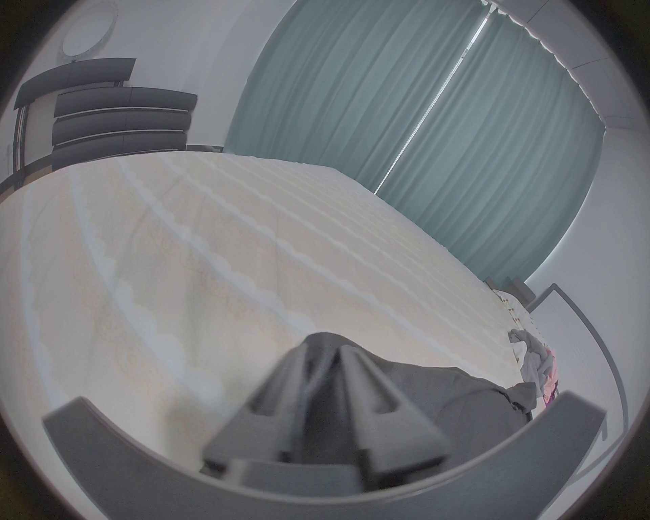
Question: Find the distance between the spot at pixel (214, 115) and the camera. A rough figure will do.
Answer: I'd estimate 121 centimeters.

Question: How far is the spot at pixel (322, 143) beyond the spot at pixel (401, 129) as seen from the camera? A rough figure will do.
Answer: It's 26 centimeters farther away.

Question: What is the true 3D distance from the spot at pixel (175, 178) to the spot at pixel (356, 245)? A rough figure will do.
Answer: About 30 centimeters, straight-line.

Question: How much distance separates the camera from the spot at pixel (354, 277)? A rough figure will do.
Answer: About 22 centimeters.

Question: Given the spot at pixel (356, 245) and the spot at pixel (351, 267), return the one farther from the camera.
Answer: The spot at pixel (356, 245) lies farther out.

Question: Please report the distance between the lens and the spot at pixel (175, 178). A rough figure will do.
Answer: 19 centimeters or so.

